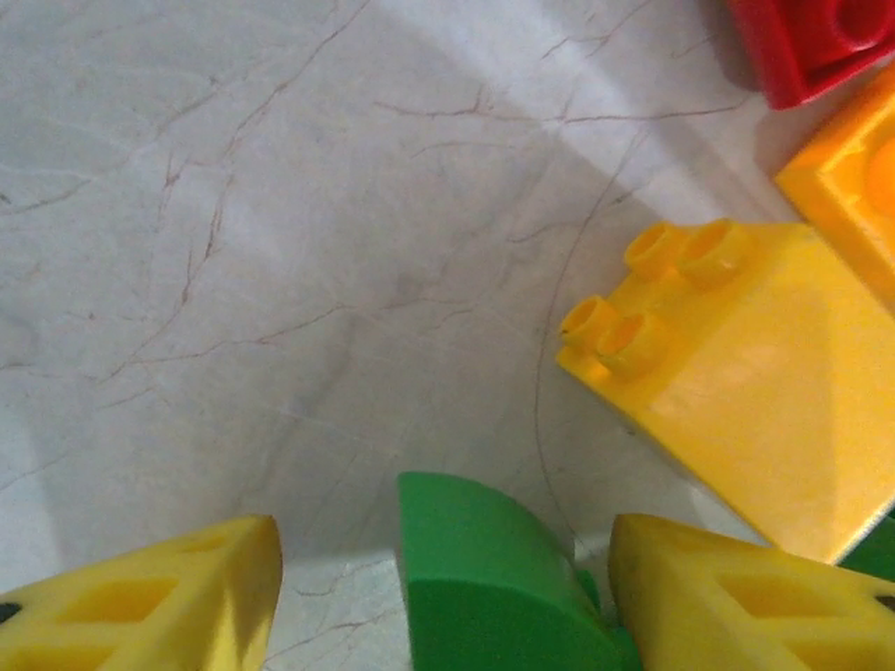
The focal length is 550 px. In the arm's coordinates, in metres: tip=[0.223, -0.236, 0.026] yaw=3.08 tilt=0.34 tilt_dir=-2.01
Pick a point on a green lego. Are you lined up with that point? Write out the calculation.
Green lego: pixel (498, 600)
Spot straight below the gripper: (444, 544)
Error right in the picture ≈ 0.004 m
Error up in the picture ≈ 0.005 m (measured in the arm's xy plane; from this camera angle, the point appears below the landing spot)
Picture right, in the arm's axes = (cos(yaw), sin(yaw)) = (cos(3.08), sin(3.08)) = (-0.998, 0.062)
Picture up, in the arm's axes = (-sin(yaw), cos(yaw)) = (-0.062, -0.998)
Move = error right × picture right + error up × picture up = 0.004 × (-0.998, 0.062) + 0.005 × (-0.062, -0.998) = (-0.004, -0.005) m
New position = tip + move = (0.223, -0.236) + (-0.004, -0.005) = (0.219, -0.241) m
Distance to move = √((-0.004)² + (-0.005)²) = 0.006 m
Lined up (within 0.02 m)? 0.006 < 0.02, so yes
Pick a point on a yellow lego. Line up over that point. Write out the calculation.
Yellow lego: pixel (741, 343)
Spot straight below the gripper: (444, 544)
Error right in the picture ≈ 0.033 m
Error up in the picture ≈ 0.037 m
Picture right, in the arm's axes = (cos(yaw), sin(yaw)) = (cos(3.08), sin(3.08)) = (-0.998, 0.062)
Picture up, in the arm's axes = (-sin(yaw), cos(yaw)) = (-0.062, -0.998)
Move = error right × picture right + error up × picture up = 0.033 × (-0.998, 0.062) + 0.037 × (-0.062, -0.998) = (-0.035, -0.035) m
New position = tip + move = (0.223, -0.236) + (-0.035, -0.035) = (0.188, -0.271) m
Distance to move = √((-0.035)² + (-0.035)²) = 0.049 m
Lined up before the move (within 0.02 m)? 0.049 ≥ 0.02, so no
